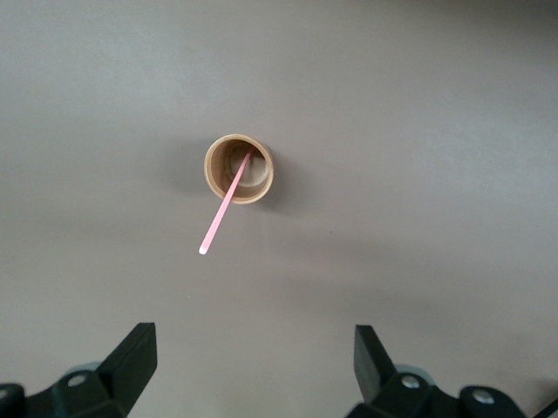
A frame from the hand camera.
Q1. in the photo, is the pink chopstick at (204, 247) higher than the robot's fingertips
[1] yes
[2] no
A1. [1]

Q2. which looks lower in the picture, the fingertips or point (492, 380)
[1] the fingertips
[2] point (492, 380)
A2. [2]

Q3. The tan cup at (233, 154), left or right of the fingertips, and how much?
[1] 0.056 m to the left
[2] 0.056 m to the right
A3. [1]

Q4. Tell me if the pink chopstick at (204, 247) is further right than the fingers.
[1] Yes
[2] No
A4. [2]

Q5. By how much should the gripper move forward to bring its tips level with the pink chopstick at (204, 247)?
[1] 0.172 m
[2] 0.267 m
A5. [1]

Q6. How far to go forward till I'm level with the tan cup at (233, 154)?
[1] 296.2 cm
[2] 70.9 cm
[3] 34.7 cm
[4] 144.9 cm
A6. [3]

